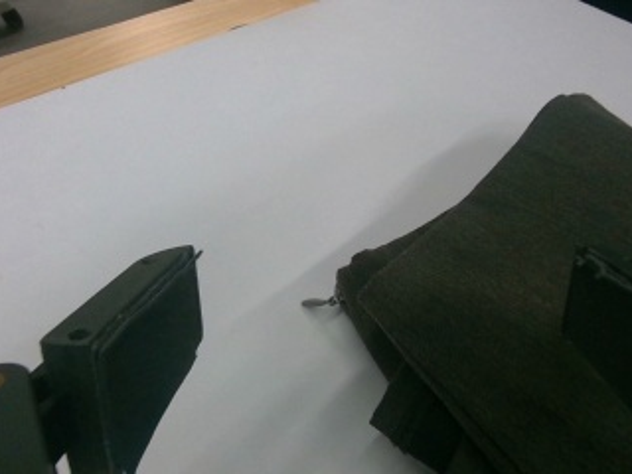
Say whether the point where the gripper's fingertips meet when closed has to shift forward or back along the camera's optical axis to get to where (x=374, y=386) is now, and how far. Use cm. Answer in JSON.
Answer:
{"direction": "forward", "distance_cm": 4.9}

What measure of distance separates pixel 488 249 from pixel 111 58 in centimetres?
31.6

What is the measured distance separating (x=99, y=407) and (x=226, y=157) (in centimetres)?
18.6

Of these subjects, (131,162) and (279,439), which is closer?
(279,439)

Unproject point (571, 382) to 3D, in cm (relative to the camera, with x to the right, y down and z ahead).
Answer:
(6.5, 3.7, 10.4)

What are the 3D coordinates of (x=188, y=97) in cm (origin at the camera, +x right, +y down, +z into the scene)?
(-7.7, -8.5, 26.7)

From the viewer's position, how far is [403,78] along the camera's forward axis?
28.6cm

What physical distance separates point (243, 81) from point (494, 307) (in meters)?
0.222

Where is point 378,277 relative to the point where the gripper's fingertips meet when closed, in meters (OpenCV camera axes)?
(0.001, 0.004, 0.012)

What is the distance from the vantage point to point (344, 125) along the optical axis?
0.254 meters

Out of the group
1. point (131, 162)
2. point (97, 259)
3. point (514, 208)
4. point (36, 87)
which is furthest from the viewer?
point (36, 87)

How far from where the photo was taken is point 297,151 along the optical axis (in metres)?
0.240

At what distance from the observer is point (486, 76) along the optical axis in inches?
11.43

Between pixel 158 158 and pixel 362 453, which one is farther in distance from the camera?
pixel 158 158

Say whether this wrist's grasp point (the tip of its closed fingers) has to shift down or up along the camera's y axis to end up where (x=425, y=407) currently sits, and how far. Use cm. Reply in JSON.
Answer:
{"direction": "down", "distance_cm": 4.2}

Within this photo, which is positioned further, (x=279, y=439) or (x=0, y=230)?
(x=0, y=230)

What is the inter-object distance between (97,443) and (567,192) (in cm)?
14.9

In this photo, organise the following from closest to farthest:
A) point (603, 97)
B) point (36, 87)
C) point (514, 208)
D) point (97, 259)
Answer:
point (514, 208) → point (97, 259) → point (603, 97) → point (36, 87)

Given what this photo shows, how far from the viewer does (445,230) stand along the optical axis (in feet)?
0.449

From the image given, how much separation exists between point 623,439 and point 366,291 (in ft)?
0.236

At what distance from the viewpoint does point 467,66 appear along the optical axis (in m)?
0.297

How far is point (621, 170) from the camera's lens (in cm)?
14.4

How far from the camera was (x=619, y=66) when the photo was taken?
0.993 ft

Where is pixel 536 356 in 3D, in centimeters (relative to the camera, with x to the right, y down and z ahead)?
(5.8, 3.1, 10.8)

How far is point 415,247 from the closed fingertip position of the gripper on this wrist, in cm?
2.4

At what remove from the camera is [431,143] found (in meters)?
0.246

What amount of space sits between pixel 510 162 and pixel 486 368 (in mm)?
81
